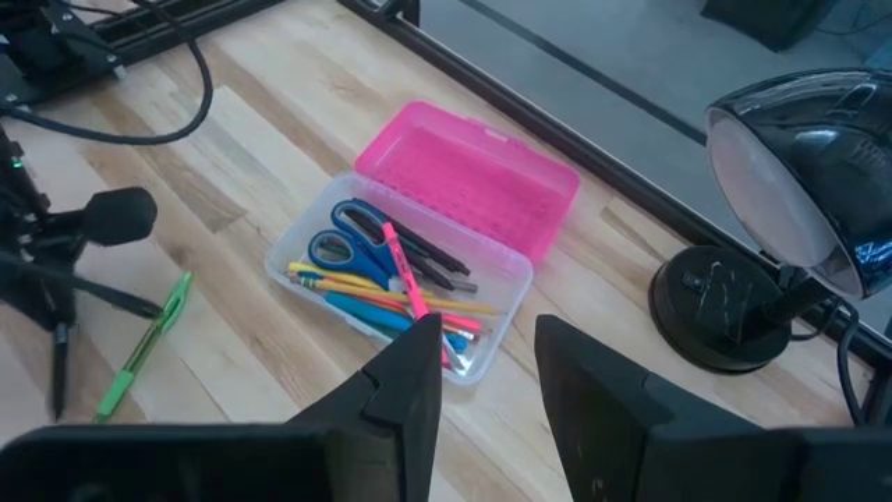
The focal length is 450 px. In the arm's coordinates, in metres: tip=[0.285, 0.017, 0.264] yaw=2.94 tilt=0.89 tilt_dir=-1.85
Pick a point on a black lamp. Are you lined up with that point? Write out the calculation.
Black lamp: pixel (800, 127)
Spot straight below the gripper: (424, 460)
Gap right in the picture ≈ 0.160 m
Gap up in the picture ≈ 0.121 m
Picture right, in the arm's axes = (cos(yaw), sin(yaw)) = (cos(2.94), sin(2.94)) = (-0.980, 0.200)
Picture up, in the arm's axes = (-sin(yaw), cos(yaw)) = (-0.200, -0.980)
Move = gap right × picture right + gap up × picture up = 0.160 × (-0.980, 0.200) + 0.121 × (-0.200, -0.980) = (-0.181, -0.087) m
New position = tip + move = (0.285, 0.017) + (-0.181, -0.087) = (0.104, -0.070) m
Distance to move = √((-0.181)² + (-0.087)²) = 0.201 m
Lined up (within 0.02 m)? 0.201 ≥ 0.02, so no
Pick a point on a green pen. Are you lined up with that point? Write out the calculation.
Green pen: pixel (165, 321)
Spot straight below the gripper: (424, 460)
Gap right in the picture ≈ -0.230 m
Gap up in the picture ≈ 0.108 m
Picture right, in the arm's axes = (cos(yaw), sin(yaw)) = (cos(2.94), sin(2.94)) = (-0.980, 0.200)
Picture up, in the arm's axes = (-sin(yaw), cos(yaw)) = (-0.200, -0.980)
Move = gap right × picture right + gap up × picture up = -0.230 × (-0.980, 0.200) + 0.108 × (-0.200, -0.980) = (0.204, -0.152) m
New position = tip + move = (0.285, 0.017) + (0.204, -0.152) = (0.489, -0.135) m
Distance to move = √(0.204² + (-0.152)²) = 0.254 m
Lined up (within 0.02 m)? 0.254 ≥ 0.02, so no
